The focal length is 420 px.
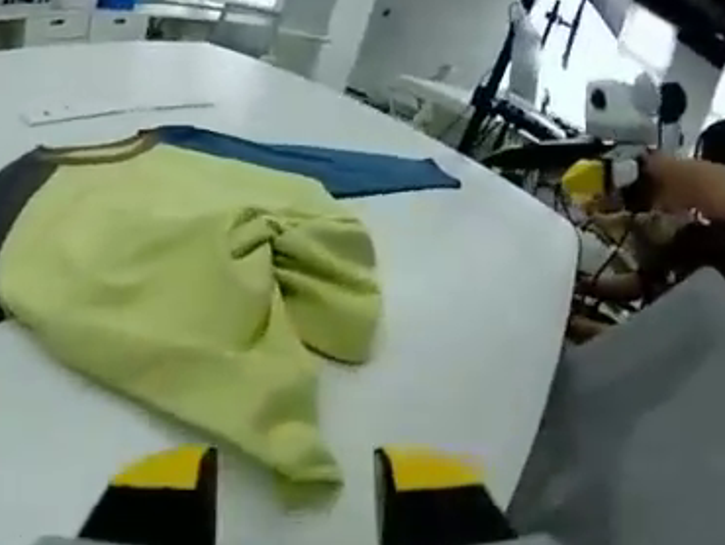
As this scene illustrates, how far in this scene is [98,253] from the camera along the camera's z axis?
0.724ft

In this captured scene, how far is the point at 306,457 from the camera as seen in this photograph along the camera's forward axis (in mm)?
166

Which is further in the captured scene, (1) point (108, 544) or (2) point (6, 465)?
(2) point (6, 465)

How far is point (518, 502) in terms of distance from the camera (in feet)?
0.692

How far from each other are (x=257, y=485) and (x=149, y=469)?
9.3 centimetres

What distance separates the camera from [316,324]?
0.243 meters

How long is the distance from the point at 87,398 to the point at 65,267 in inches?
3.49

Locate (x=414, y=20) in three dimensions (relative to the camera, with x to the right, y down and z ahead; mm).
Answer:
(779, -3141, 4501)

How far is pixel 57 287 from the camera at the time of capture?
0.598 feet

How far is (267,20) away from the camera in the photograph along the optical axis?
8.059ft

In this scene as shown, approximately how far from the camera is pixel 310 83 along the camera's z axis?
956mm

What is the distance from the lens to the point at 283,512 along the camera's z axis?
15.9 cm

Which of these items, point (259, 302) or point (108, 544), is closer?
point (108, 544)

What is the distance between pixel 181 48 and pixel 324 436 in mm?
1128

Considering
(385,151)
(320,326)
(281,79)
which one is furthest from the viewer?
(281,79)

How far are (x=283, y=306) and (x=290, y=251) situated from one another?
0.046 metres

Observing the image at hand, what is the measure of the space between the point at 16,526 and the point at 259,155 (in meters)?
0.426

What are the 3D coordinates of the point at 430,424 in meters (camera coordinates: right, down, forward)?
(0.043, 0.090, 0.234)

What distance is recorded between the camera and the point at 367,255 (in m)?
0.310

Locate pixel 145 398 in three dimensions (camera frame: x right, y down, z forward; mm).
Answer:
(-100, 60, 168)

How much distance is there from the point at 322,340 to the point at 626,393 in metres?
0.233

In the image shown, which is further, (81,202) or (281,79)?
(281,79)

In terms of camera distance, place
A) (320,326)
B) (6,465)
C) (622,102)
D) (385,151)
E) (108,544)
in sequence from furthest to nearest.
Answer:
(385,151)
(622,102)
(320,326)
(6,465)
(108,544)
